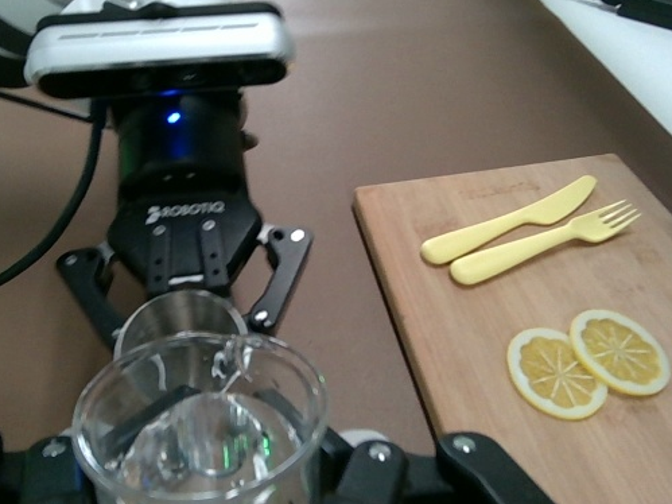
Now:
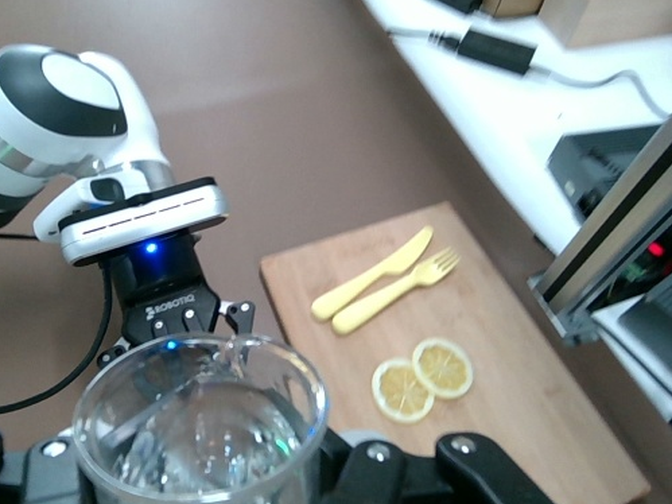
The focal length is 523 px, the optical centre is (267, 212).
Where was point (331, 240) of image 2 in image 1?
[453, 177]
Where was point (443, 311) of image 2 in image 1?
[615, 279]
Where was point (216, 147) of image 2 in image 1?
[311, 75]
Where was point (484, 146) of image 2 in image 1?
[659, 104]
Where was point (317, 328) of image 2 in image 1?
[428, 273]
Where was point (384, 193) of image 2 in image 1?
[522, 139]
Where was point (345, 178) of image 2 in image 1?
[471, 119]
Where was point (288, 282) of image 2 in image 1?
[391, 216]
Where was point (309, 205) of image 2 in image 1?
[422, 142]
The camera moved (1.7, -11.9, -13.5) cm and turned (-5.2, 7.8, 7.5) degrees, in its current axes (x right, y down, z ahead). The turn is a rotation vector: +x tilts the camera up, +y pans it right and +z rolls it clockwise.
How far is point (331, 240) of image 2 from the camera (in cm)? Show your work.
Match in image 1: (453, 177)
Lens distortion: small
Without the rotation = (453, 177) rotated by (5.2, -7.8, -7.5) degrees = (369, 112)
Shift in y = 112 - 240 = -128 px
Pixels from centre = 112 - 212 = -100 px
Depth = (focal length * move down - pixels from centre * move ahead) / shift = (523 * (-11.9) - (-100) * (-13.5)) / (-128) = (-6223.7 - 1350) / (-128) = -7573.7 / (-128) = 59.2 cm
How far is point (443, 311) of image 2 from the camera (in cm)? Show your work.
Match in image 1: (615, 279)
Lens distortion: small
Without the rotation = (615, 279) rotated by (5.2, -7.8, -7.5) degrees = (522, 190)
Shift in y = 190 - 311 = -121 px
Pixels from centre = 190 - 212 = -22 px
Depth = (focal length * move down - pixels from centre * move ahead) / shift = (523 * (-11.9) - (-22) * (-13.5)) / (-121) = (-6223.7 - 297) / (-121) = -6520.7 / (-121) = 53.9 cm
